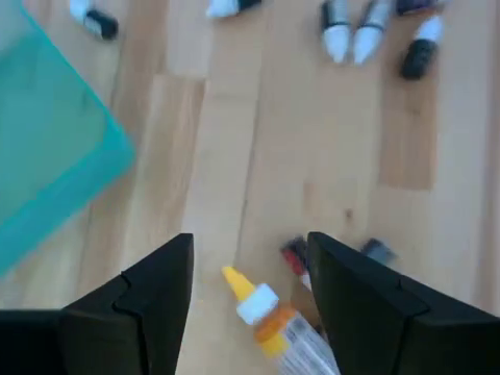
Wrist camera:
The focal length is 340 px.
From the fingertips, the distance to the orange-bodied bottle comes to twelve centimetres.
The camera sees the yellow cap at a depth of twenty-three centimetres.
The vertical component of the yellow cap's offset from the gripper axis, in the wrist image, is eight centimetres down.
